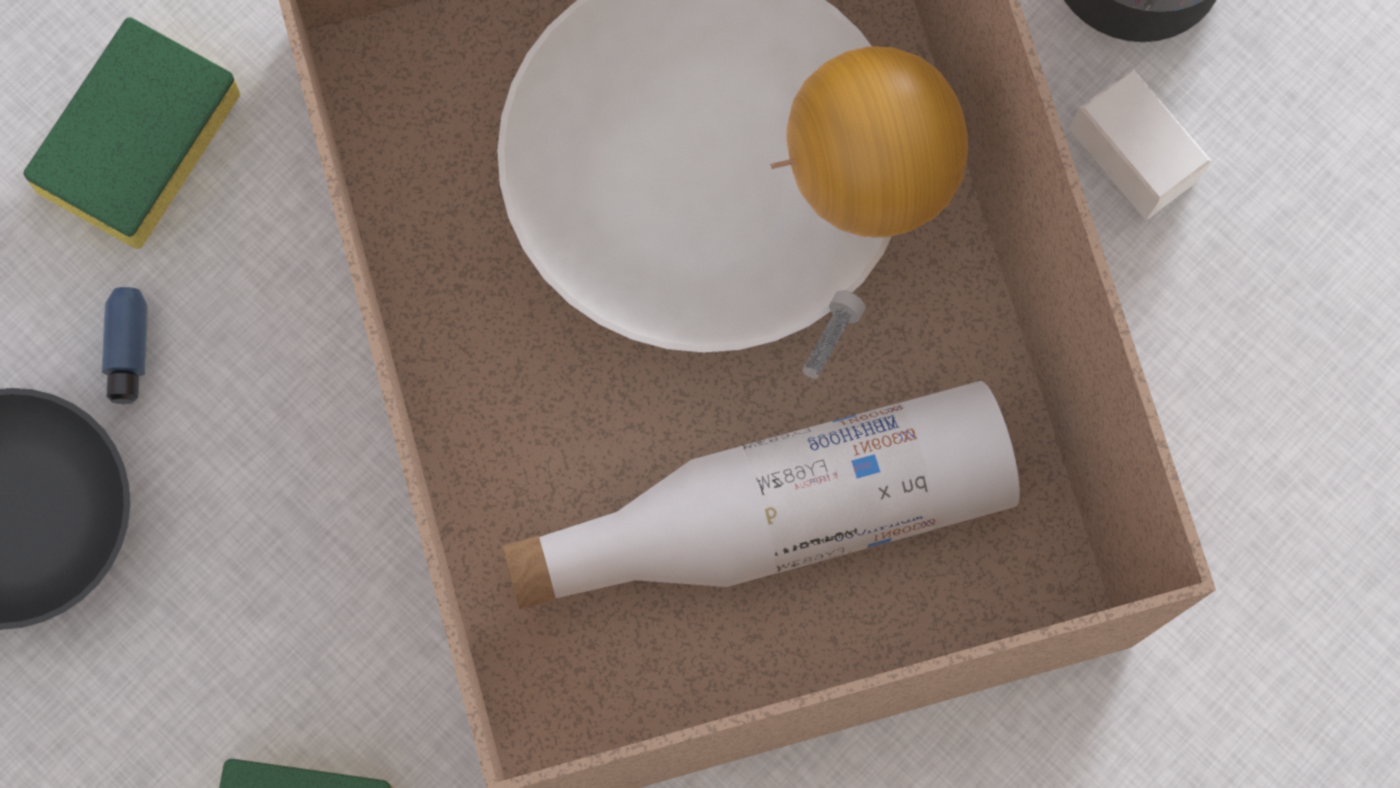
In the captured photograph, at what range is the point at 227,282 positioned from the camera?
1200 mm

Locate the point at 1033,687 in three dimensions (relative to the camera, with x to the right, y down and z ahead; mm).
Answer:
(154, 136, 1167)

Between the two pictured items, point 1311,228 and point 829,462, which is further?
point 1311,228

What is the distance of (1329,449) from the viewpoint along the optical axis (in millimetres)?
1198

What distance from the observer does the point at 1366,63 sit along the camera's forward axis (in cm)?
124.5

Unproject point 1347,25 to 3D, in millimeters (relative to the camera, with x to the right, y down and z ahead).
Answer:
(321, -182, 1249)

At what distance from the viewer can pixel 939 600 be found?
1172 millimetres

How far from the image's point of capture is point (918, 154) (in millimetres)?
1083

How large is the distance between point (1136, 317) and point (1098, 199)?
2.41 inches

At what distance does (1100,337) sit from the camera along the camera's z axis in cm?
106.3

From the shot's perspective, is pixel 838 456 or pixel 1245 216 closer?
pixel 838 456

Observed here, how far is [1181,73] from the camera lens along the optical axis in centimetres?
124.0

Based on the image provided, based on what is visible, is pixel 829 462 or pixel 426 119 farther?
pixel 426 119

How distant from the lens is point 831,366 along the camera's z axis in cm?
119.7

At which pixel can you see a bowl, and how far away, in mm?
[677,169], 1213 mm

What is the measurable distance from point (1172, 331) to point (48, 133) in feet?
1.777

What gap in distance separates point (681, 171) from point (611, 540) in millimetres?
195

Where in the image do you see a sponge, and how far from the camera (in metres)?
(132, 132), 1.188 metres

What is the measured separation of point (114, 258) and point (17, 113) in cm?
8.8
